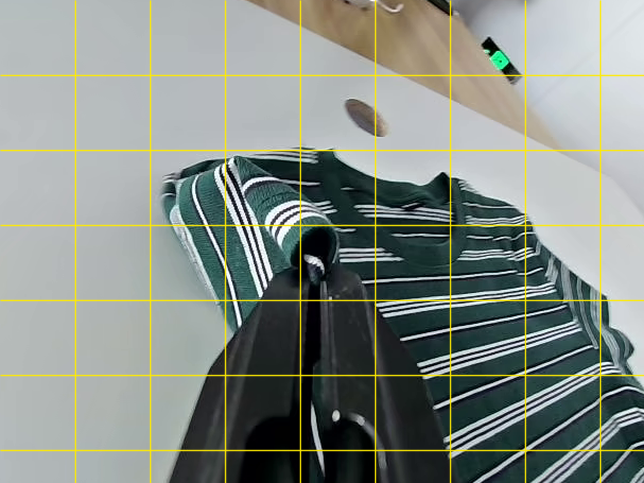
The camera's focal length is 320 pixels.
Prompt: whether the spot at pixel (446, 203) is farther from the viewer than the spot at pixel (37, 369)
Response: yes

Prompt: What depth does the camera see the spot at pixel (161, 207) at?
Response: approximately 0.162 m

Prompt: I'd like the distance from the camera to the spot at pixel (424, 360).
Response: approximately 0.172 m

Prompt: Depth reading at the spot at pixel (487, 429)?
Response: approximately 0.172 m

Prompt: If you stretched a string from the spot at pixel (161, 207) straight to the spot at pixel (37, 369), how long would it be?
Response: approximately 0.083 m

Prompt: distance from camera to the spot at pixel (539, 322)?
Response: approximately 0.245 m

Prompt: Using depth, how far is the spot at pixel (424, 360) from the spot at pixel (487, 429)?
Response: approximately 0.052 m

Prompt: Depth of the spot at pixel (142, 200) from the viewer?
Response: approximately 0.160 m

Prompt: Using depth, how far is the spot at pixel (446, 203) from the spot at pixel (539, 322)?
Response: approximately 0.118 m

